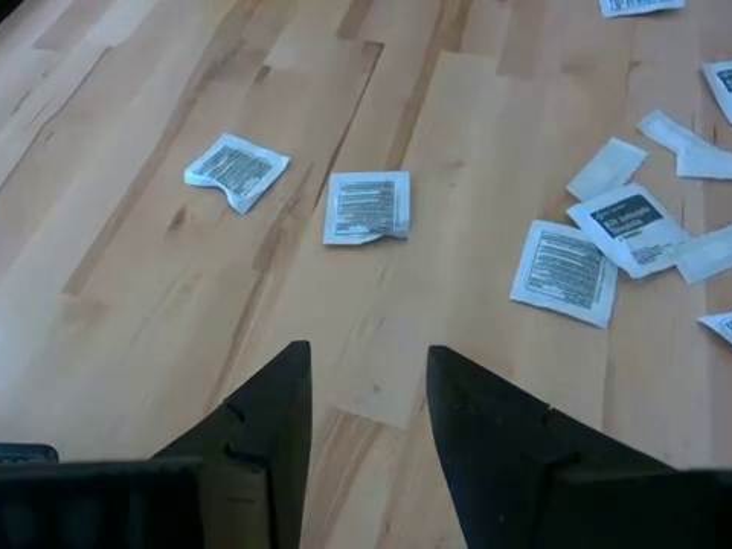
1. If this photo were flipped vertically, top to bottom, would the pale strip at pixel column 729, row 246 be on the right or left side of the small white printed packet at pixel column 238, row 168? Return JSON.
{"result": "right"}
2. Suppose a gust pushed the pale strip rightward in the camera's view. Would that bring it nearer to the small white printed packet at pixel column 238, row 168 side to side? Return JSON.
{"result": "no"}
